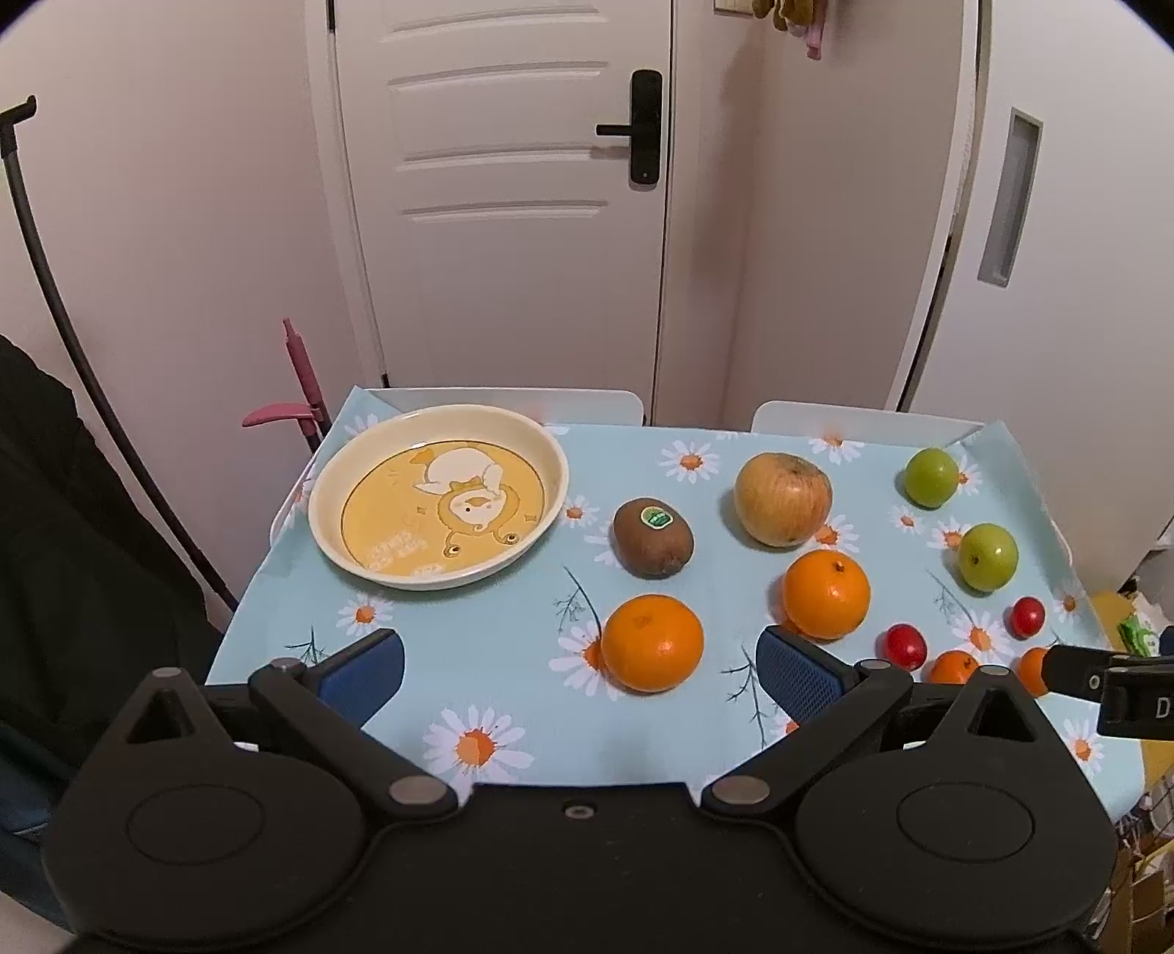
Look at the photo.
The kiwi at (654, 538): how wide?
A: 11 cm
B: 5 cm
B: 5 cm
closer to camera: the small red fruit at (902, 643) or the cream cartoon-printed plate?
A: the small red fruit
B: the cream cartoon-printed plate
A: the small red fruit
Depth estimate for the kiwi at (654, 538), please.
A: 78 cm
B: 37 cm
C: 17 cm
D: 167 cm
B: 37 cm
